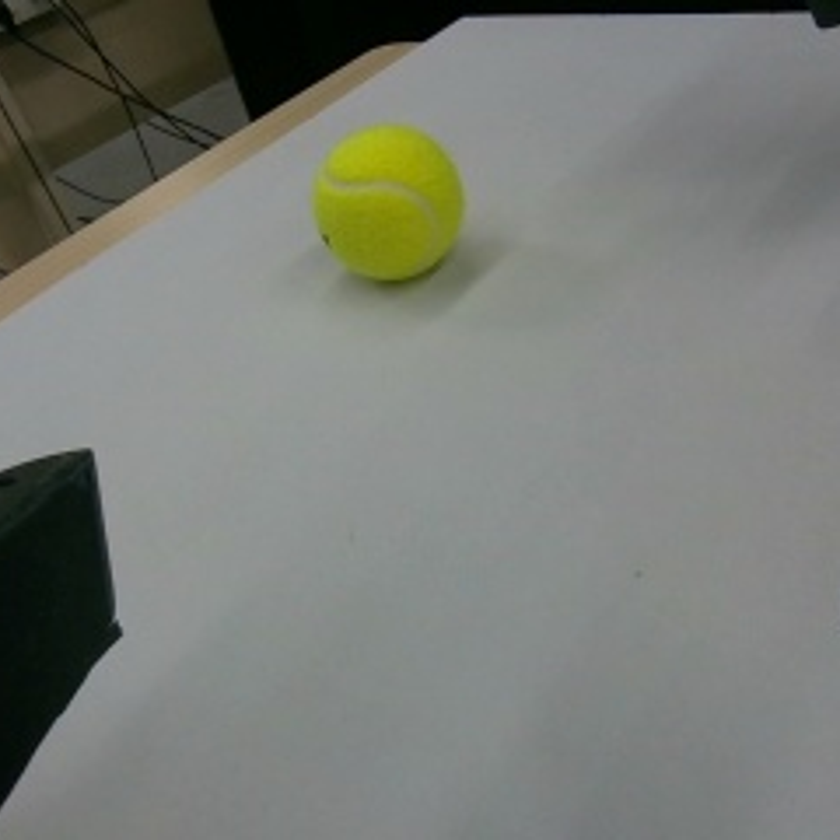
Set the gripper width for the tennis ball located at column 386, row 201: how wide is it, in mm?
Roughly 65 millimetres.
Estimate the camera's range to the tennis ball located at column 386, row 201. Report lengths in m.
Roughly 0.314 metres from the viewpoint.
